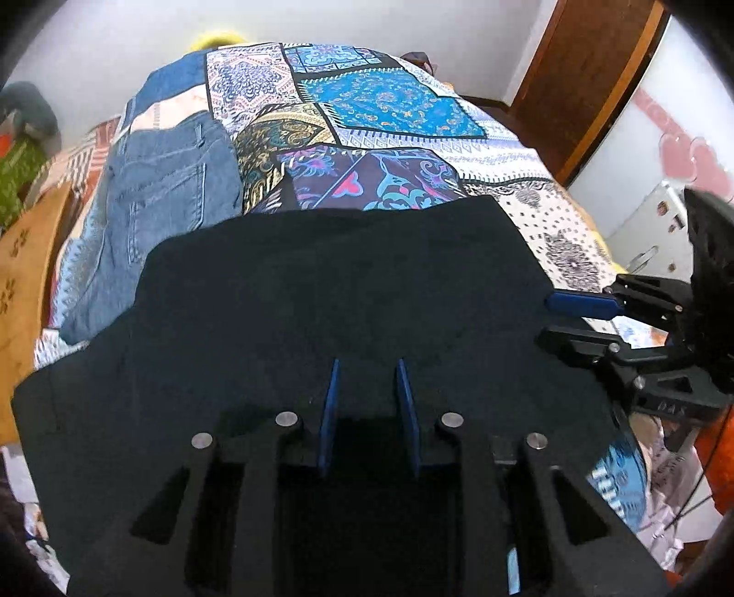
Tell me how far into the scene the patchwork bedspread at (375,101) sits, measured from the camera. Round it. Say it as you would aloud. fourteen inches
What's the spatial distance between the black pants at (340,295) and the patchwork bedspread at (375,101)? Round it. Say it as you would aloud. fifteen inches
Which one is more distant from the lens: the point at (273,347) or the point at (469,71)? the point at (469,71)
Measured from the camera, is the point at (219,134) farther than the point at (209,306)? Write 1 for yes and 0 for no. 1
